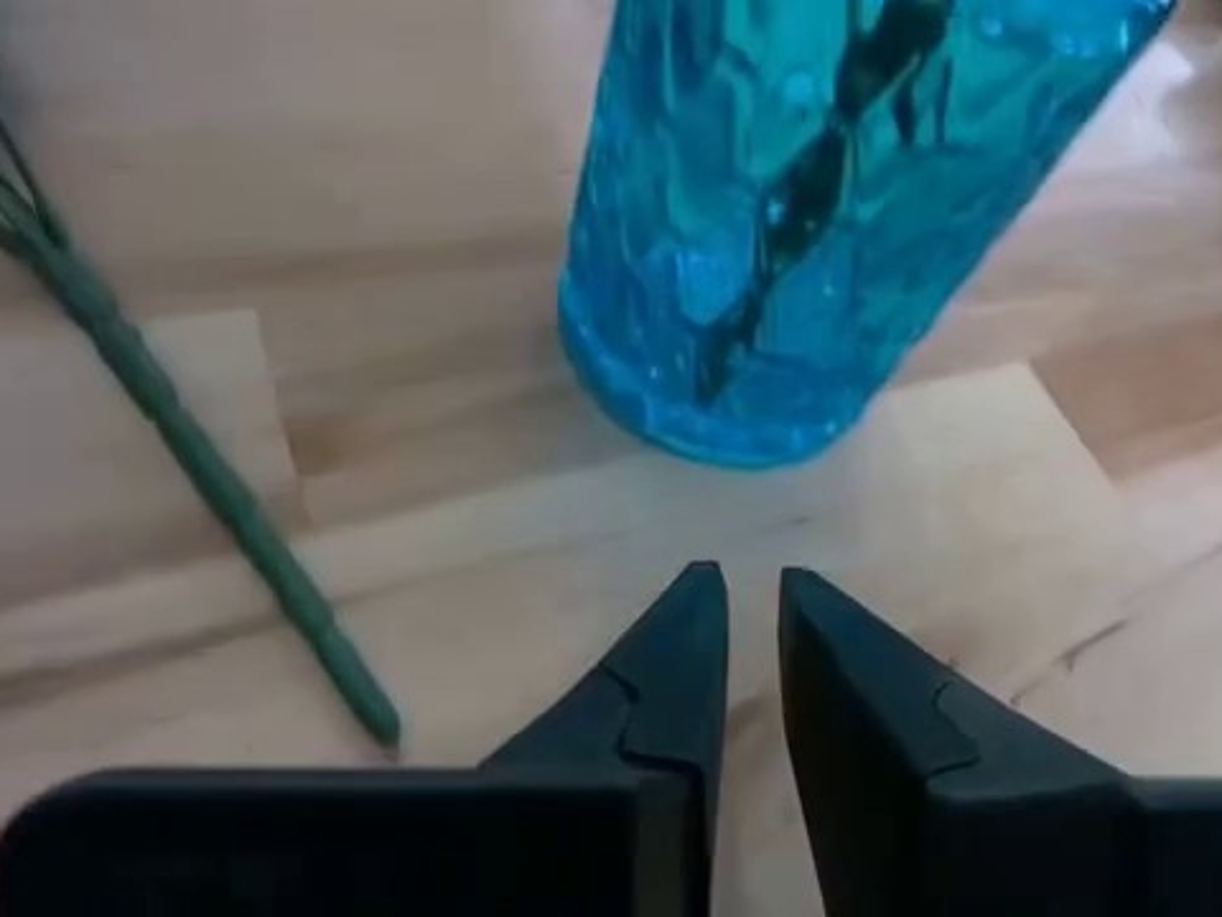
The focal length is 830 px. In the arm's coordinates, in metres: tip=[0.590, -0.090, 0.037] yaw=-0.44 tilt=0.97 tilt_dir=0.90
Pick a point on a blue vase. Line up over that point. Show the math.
Blue vase: pixel (828, 136)
Where the gripper would land: (705, 665)
Gap right in the image ≈ -0.008 m, ignoring height (the point only appears right of the landing spot because of the viewpoint)
Gap up in the image ≈ 0.040 m
Image right, in the arm's axes = (cos(yaw), sin(yaw)) = (cos(-0.44), sin(-0.44)) = (0.905, -0.426)
Image up, in the arm's axes = (-sin(yaw), cos(yaw)) = (0.426, 0.905)
Move = gap right × image right + gap up × image up = -0.008 × (0.905, -0.426) + 0.040 × (0.426, 0.905) = (0.010, 0.040) m
Target = tip + move = (0.590, -0.090) + (0.010, 0.040) = (0.600, -0.050) m
Distance to move = √(0.010² + 0.040²) = 0.041 m
Lined up already (within 0.02 m)? 0.041 ≥ 0.02, so no
